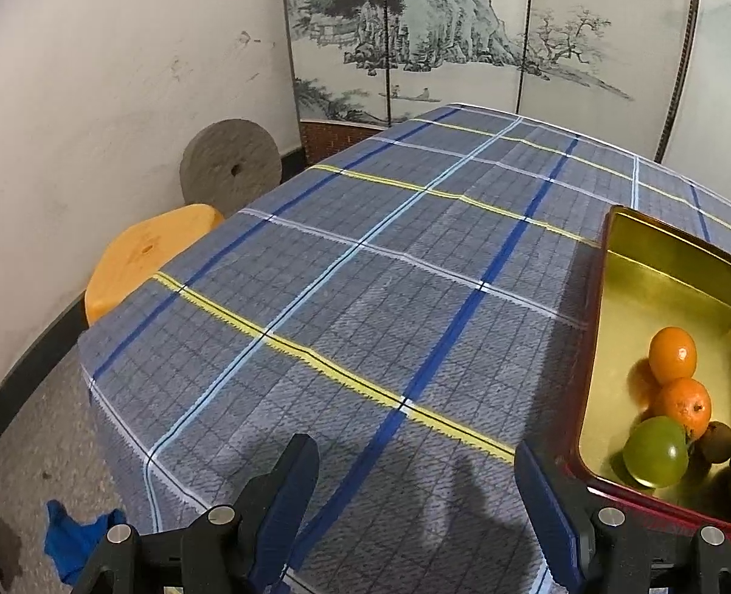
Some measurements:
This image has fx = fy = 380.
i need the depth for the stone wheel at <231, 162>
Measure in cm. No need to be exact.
about 138 cm
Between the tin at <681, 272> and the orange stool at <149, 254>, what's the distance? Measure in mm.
about 786 mm
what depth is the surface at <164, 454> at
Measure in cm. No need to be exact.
about 17 cm
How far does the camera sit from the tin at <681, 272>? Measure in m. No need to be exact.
about 0.23 m
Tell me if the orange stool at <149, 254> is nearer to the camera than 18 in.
no
